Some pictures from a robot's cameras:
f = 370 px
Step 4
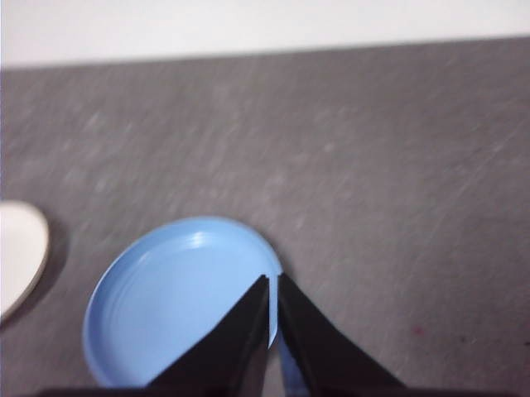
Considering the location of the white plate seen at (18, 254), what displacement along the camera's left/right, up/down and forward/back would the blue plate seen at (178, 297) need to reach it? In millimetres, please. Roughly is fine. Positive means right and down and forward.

(-207, -36, +61)

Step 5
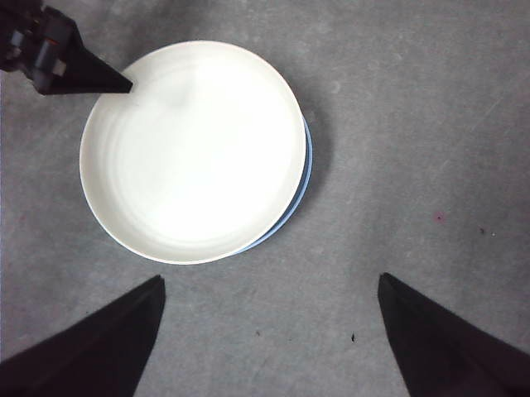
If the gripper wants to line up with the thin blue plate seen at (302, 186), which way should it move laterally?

right

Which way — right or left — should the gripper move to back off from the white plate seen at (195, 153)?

right

